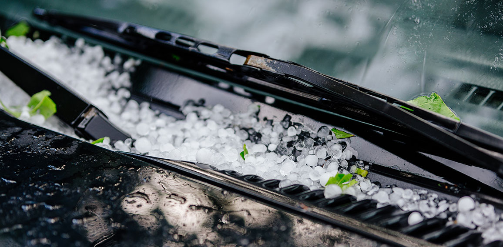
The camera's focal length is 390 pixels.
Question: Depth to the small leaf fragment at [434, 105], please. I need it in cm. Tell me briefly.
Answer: The depth of the small leaf fragment at [434, 105] is 35.7 centimeters.

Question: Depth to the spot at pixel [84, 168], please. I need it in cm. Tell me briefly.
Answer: The depth of the spot at pixel [84, 168] is 33.0 centimeters.

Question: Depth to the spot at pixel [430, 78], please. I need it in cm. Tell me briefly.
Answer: The depth of the spot at pixel [430, 78] is 40.1 centimeters.

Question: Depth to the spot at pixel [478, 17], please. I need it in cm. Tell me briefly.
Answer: The depth of the spot at pixel [478, 17] is 37.7 centimeters.

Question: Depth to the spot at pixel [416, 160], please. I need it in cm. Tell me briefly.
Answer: The depth of the spot at pixel [416, 160] is 35.5 centimeters.

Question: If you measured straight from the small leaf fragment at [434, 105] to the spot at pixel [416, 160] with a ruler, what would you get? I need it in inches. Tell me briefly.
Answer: Straight-line distance, the small leaf fragment at [434, 105] to the spot at pixel [416, 160]: 2.1 inches.

